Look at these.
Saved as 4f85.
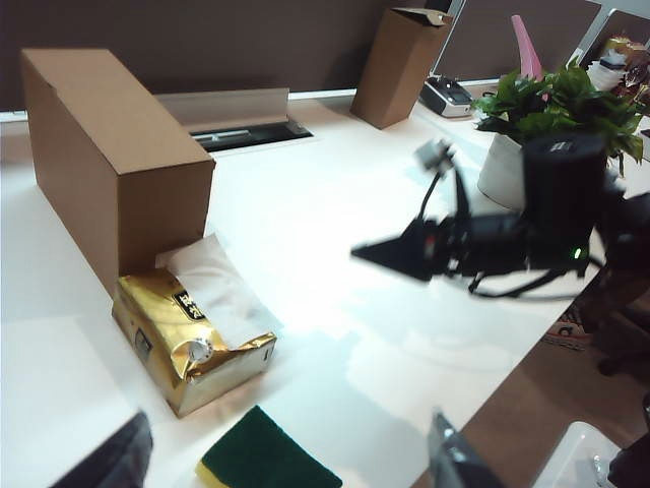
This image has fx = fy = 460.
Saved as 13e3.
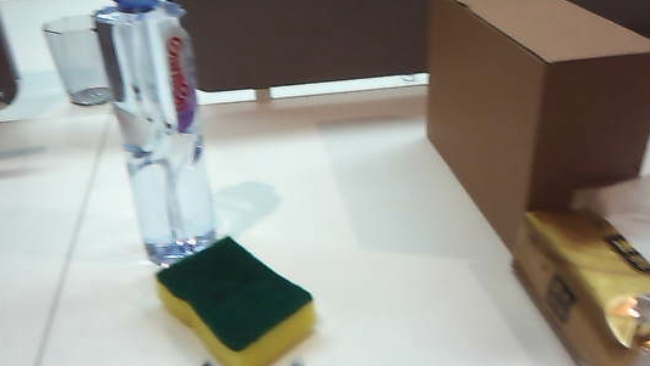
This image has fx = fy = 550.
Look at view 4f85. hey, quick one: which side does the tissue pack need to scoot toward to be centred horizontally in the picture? right
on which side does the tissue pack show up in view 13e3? right
